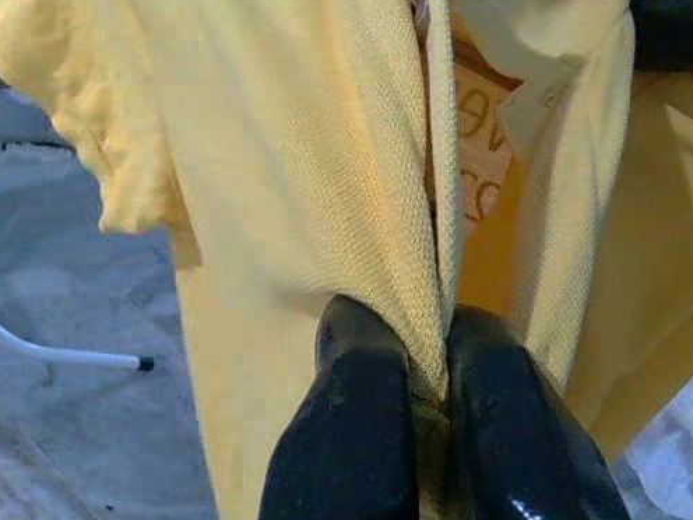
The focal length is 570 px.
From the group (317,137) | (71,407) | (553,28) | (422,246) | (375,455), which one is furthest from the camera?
(71,407)

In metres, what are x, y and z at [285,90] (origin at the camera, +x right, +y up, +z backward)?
(-0.012, 0.034, -0.115)

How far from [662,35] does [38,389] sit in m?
1.125

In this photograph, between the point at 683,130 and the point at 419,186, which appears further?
the point at 683,130

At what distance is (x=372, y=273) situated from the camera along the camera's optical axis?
0.085 m

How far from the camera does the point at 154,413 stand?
1.039 meters

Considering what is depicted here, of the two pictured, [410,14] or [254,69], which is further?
[254,69]

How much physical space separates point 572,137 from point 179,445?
0.973 metres

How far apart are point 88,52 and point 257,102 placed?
9.54 inches

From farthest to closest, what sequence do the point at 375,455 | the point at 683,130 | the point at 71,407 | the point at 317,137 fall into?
the point at 71,407 → the point at 683,130 → the point at 317,137 → the point at 375,455

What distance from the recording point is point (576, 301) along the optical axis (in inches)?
3.96

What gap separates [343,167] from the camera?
9.7 centimetres

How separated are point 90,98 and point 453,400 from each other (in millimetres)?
320

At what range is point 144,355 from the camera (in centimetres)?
115.5

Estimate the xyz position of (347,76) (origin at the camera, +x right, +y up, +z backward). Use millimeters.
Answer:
(0, 33, -104)

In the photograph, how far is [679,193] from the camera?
0.242 metres

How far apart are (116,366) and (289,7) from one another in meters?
1.119

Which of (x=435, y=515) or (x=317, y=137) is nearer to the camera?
(x=435, y=515)

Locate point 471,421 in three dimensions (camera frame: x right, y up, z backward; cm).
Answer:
(1.4, -1.9, -6.4)

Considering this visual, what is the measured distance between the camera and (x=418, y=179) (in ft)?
0.280

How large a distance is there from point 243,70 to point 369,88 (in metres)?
0.042

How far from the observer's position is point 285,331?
0.120m

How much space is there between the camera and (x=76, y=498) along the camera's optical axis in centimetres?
88.3
